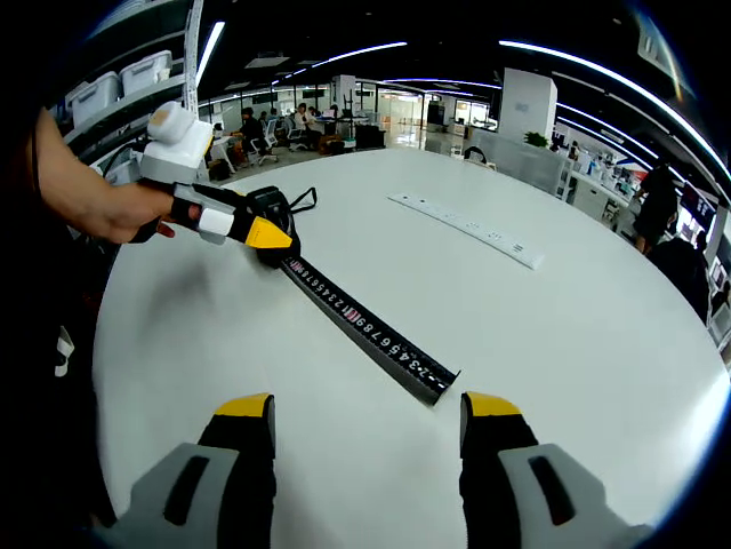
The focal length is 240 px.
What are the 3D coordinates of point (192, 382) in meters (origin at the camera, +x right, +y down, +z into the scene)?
(-0.152, 0.087, 0.153)

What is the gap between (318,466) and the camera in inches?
4.70

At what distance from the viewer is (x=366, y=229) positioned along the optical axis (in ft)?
1.137

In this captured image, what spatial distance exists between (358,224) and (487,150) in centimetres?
85.3

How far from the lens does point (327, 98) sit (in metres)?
4.877

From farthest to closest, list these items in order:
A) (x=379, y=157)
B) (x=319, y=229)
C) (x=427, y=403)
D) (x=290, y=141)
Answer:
1. (x=290, y=141)
2. (x=379, y=157)
3. (x=319, y=229)
4. (x=427, y=403)

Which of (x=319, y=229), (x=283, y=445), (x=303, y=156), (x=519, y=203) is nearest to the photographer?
(x=283, y=445)

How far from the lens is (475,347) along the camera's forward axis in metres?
0.193

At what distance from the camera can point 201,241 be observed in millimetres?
330

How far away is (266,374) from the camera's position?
17.0 cm

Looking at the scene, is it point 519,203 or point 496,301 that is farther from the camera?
point 519,203

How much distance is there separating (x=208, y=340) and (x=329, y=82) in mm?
6924

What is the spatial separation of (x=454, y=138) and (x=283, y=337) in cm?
620.0

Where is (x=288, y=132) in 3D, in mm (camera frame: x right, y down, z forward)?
(-1844, -3389, 4491)

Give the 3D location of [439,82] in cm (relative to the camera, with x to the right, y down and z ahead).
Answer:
(180.4, -516.7, 450.1)

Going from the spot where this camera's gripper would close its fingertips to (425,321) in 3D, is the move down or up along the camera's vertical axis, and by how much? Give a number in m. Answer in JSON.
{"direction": "up", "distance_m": 0.025}

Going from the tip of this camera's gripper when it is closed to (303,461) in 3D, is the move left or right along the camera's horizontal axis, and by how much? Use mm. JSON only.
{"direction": "left", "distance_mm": 47}

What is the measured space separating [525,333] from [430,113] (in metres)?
6.819

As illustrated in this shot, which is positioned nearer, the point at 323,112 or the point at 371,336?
the point at 371,336

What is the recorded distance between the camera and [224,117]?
4.163 meters

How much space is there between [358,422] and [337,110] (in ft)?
19.747

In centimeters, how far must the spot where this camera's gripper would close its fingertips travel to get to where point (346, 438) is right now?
4.8

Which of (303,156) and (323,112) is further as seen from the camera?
(323,112)

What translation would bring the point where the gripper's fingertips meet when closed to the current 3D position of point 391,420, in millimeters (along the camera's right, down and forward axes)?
(11, 34, 22)

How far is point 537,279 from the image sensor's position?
0.268 meters

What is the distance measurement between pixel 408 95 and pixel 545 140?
4386mm

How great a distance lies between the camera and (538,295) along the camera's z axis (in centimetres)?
24.4
